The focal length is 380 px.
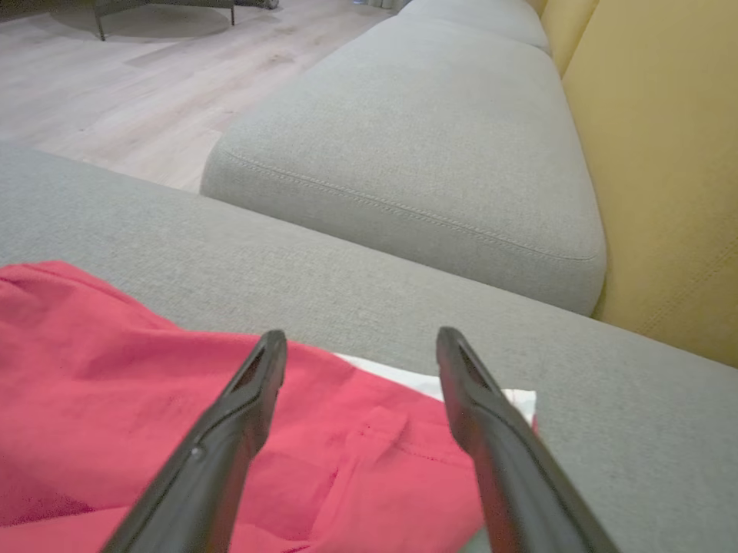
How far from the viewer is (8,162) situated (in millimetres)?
360

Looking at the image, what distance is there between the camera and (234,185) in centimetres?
51.0

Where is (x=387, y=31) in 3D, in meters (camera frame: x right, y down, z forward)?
(0.048, -0.648, 1.000)

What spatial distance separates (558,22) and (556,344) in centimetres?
157.2

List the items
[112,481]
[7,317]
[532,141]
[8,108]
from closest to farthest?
[112,481]
[7,317]
[532,141]
[8,108]

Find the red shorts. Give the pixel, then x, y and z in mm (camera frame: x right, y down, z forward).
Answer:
(93, 369), at (-129, 44, 171)

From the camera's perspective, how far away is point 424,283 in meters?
0.329

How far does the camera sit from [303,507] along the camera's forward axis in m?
0.180

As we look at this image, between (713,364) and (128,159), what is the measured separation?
4.069ft

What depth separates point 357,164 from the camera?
1.646 feet

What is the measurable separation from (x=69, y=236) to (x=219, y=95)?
1260 millimetres

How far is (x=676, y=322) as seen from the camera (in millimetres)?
419

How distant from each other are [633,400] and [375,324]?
0.194 meters

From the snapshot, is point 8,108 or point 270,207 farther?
point 8,108

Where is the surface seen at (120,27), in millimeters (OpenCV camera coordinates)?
(-1173, -1181, 1700)

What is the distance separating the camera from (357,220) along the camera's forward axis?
0.488m

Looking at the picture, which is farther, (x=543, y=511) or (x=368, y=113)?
(x=368, y=113)

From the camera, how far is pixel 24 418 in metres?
0.149
